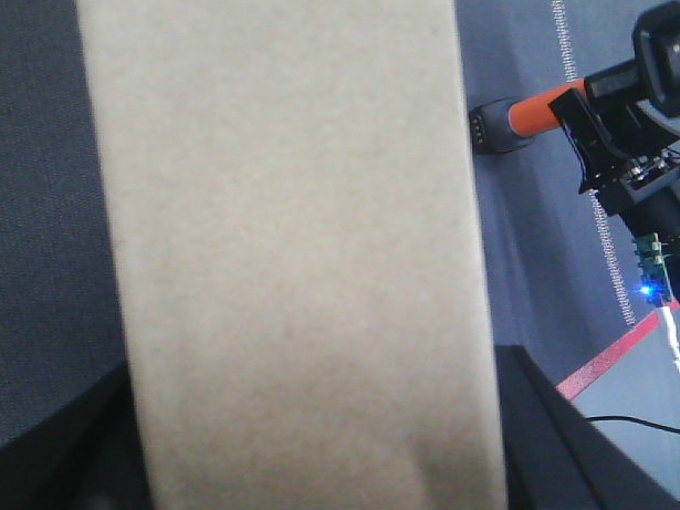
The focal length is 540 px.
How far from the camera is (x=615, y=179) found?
0.406 meters

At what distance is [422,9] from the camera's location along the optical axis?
73 millimetres

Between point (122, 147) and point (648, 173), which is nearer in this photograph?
point (122, 147)

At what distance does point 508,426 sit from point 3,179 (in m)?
0.250

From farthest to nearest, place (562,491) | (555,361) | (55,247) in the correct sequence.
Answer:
(555,361)
(55,247)
(562,491)

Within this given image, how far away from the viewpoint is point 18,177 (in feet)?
0.820

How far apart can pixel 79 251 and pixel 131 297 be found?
21.3 centimetres

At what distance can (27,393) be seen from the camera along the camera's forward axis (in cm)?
24.8

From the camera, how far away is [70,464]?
0.071 m

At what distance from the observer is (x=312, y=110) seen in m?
0.074

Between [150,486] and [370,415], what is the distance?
33 mm

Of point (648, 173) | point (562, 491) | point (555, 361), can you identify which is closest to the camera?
point (562, 491)

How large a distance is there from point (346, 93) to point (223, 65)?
0.055ft

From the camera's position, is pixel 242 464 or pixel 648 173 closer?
pixel 242 464

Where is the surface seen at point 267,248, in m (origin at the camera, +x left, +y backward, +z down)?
(0.010, -0.075, -0.001)

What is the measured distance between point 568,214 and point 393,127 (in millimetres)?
523

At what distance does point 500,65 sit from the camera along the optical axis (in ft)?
1.620

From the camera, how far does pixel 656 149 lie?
39.3 cm

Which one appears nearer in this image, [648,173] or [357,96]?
[357,96]

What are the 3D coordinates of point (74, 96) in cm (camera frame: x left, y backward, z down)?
(13.1, -26.6, -7.8)

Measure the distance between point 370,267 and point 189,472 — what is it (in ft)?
0.123

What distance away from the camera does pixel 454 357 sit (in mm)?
76

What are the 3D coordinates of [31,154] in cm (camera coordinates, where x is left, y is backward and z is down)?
(14.5, -25.4, -4.7)
